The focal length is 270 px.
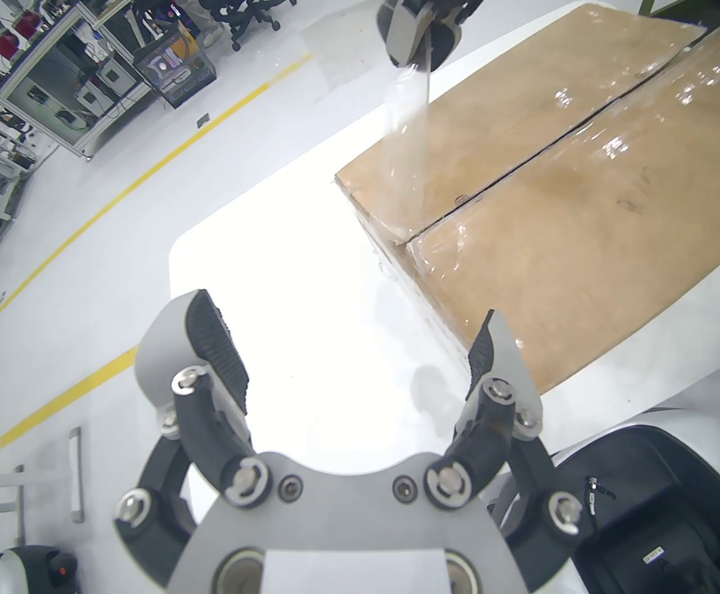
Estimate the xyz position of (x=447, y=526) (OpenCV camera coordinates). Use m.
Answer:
(0.020, 0.047, 0.053)

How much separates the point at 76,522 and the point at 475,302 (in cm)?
201.7

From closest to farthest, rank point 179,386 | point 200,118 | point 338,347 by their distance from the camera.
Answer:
1. point 179,386
2. point 338,347
3. point 200,118

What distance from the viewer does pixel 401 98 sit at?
7.89 inches

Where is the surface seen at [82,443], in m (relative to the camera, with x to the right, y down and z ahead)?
(-1.402, 0.764, 1.299)

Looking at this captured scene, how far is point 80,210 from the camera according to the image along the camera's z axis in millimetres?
2224

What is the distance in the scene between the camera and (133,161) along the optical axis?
7.070ft

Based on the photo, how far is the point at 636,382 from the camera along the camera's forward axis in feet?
0.823

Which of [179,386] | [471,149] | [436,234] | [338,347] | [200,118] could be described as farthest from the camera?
[200,118]

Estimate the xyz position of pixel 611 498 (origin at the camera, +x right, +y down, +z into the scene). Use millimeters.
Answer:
(521, 396, 474)

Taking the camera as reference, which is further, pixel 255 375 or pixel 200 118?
pixel 200 118

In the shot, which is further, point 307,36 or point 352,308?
point 307,36

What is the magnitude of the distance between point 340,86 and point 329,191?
4.944 ft

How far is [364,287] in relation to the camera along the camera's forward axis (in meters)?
0.388

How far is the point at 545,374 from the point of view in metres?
0.149

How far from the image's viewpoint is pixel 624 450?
49.2 cm

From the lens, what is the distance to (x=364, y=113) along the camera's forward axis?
1.393 metres

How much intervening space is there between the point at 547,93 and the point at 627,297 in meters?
0.172

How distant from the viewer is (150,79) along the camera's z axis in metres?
1.997

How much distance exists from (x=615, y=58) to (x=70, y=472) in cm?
224.2

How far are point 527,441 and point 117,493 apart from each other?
1.746 m

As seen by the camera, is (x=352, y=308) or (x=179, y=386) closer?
(x=179, y=386)

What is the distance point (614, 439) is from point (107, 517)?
1.888 metres
